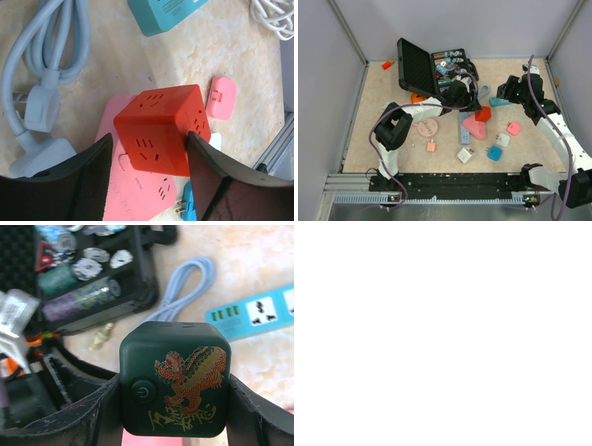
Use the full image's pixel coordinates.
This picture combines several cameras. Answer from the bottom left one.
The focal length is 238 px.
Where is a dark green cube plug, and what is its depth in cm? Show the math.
Location: (174, 349)
Edge pixels: (120, 377), (229, 380)
Size in the image = √((229 − 120)² + (380 − 377)²) = 109 px
True size ≈ 5.6 cm
Distance from the camera = focal length × true size ÷ size in the image = 238 × 5.6 ÷ 109 = 12.2 cm
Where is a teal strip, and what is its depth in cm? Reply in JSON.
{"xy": [268, 310], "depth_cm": 31.5}
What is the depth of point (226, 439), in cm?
34.4
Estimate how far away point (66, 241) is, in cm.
40.7
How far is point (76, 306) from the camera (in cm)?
38.1
